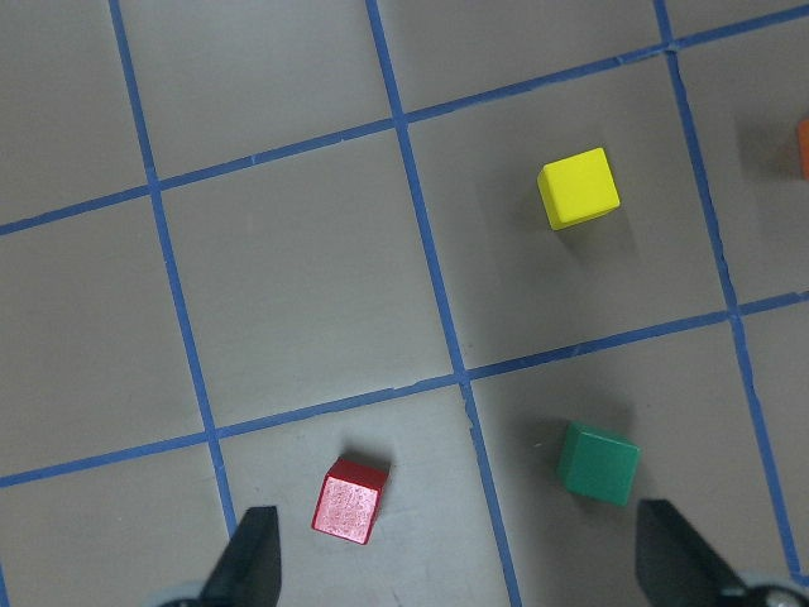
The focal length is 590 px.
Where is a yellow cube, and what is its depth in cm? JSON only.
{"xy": [577, 186], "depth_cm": 47.0}
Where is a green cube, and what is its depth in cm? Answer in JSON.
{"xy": [597, 468], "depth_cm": 46.9}
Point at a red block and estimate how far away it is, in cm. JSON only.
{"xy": [349, 498], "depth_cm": 48.7}
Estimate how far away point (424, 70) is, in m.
0.52
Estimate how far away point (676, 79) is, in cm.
50.3
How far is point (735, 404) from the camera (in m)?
0.51
